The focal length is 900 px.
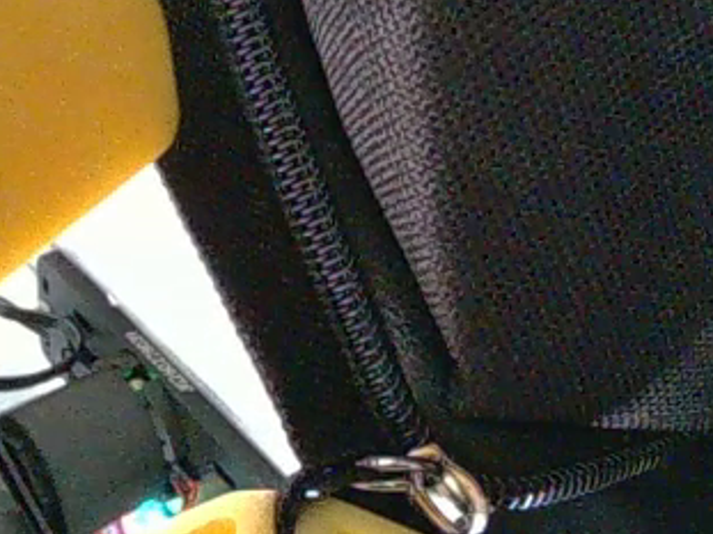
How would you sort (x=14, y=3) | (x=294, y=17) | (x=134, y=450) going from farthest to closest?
(x=134, y=450), (x=294, y=17), (x=14, y=3)

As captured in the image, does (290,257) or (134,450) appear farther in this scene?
(134,450)

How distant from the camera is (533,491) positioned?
0.10 m

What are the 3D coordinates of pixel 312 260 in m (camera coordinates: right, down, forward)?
(-0.005, -0.001, 0.095)

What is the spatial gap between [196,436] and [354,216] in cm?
30.0

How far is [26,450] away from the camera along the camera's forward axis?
36.0 centimetres

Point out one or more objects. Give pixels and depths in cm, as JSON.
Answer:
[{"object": "zipper", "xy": [280, 106], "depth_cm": 9.0}]

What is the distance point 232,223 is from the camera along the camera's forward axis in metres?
0.10

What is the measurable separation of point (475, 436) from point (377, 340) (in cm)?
1.5

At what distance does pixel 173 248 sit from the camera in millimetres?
351

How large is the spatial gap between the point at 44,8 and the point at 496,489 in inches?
2.60

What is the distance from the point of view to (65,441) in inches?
13.99

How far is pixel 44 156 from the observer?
65mm

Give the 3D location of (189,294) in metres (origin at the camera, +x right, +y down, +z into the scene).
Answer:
(-0.067, 0.011, 0.354)

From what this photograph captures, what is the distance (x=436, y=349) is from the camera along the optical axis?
0.326 ft

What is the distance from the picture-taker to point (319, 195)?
9.3cm

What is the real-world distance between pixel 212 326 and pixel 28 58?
11.44 inches

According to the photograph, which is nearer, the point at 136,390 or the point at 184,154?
the point at 184,154
